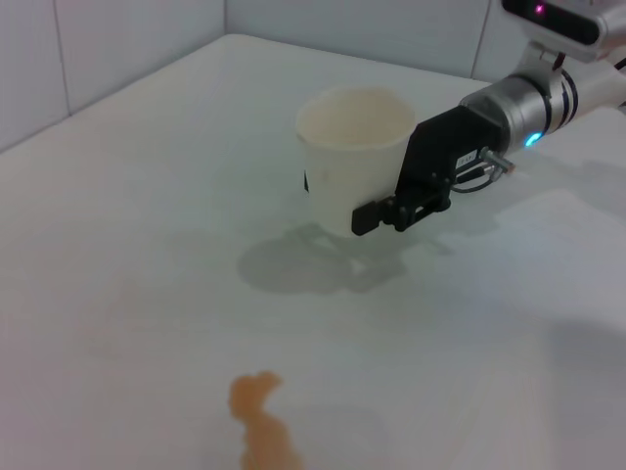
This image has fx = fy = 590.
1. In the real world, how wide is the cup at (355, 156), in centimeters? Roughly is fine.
Around 7 centimeters.
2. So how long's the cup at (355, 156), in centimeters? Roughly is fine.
Around 10 centimeters.
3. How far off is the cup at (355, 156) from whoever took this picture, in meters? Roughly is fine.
Around 0.37 meters.
